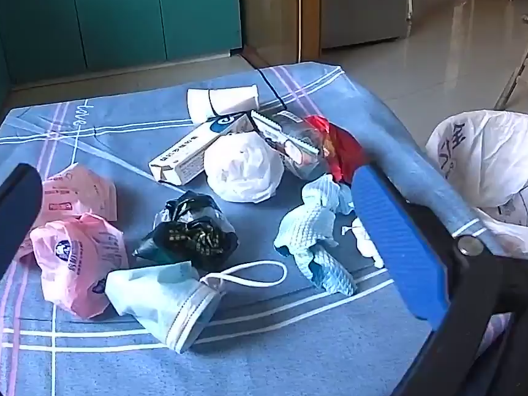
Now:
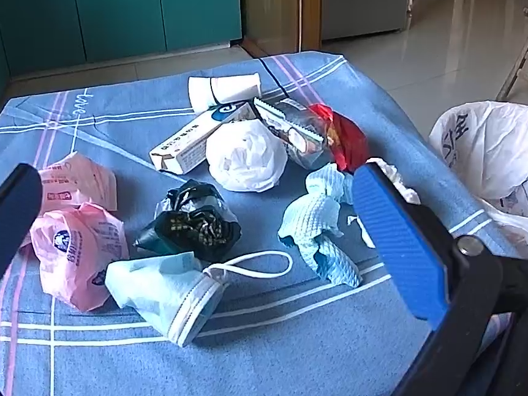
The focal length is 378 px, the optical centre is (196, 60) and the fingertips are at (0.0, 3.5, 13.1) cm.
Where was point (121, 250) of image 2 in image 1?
[121, 259]
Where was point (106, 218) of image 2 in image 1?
[106, 228]
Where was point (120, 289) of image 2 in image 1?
[120, 297]
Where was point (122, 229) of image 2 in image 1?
[121, 239]
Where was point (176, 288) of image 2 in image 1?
[174, 296]
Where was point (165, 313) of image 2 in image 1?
[163, 320]
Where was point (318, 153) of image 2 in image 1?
[314, 164]
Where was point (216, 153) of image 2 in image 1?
[214, 165]
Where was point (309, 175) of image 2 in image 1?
[305, 186]
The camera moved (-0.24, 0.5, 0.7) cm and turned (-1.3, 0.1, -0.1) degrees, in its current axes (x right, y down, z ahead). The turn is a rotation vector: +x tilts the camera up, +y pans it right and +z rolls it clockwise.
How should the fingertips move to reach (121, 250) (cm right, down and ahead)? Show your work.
In image 1: (121, 259)
Lens distortion: too large to triangulate
Estimated depth ≈ 25.3 cm
Right of the camera ≈ -5.6 cm
Down from the camera ≈ 14.2 cm
From the fingertips = (right, down, depth) - fingertips = (-5.6, 14.2, 25.3) - (0.0, 3.5, 13.1) = (-5.6, 10.7, 12.2) cm
Would the fingertips close on that exact spot? no
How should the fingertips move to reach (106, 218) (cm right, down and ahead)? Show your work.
In image 1: (106, 228)
Lens distortion: too large to triangulate
Estimated depth ≈ 26.6 cm
Right of the camera ≈ -6.9 cm
Down from the camera ≈ 12.1 cm
From the fingertips = (right, down, depth) - fingertips = (-6.9, 12.1, 26.6) - (0.0, 3.5, 13.1) = (-6.9, 8.6, 13.5) cm
Would the fingertips close on that exact spot? no
